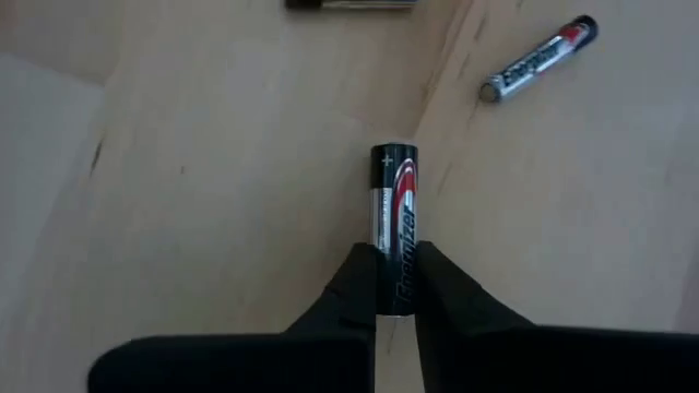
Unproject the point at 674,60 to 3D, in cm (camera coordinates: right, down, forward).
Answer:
(11.1, -4.7, 12.1)

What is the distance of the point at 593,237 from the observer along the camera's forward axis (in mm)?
114

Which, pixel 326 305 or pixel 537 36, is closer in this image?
pixel 326 305

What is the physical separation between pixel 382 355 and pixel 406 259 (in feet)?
0.106

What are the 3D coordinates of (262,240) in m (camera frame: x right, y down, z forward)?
(-0.025, 0.012, 0.100)

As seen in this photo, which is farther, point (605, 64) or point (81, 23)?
point (605, 64)

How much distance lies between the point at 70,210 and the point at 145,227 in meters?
0.020

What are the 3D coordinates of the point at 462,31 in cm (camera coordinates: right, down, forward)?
(3.5, -5.2, 11.1)

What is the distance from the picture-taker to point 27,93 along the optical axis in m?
0.094

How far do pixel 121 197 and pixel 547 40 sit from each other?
0.134 metres

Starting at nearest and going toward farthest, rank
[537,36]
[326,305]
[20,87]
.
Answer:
[326,305]
[20,87]
[537,36]

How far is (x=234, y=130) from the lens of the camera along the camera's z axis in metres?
0.100

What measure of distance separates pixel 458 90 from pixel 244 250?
0.080 metres

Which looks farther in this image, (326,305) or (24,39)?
(24,39)

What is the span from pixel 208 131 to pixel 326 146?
33 mm

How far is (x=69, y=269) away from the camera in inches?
3.68

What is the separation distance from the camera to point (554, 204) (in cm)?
11.3

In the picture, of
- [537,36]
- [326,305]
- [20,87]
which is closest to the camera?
[326,305]

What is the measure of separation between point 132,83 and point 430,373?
107 millimetres

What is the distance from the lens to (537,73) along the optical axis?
110mm

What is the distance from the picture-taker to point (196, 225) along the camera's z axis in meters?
0.098

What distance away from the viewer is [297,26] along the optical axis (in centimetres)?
10.4

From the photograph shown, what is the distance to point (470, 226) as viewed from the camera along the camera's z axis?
10.9cm
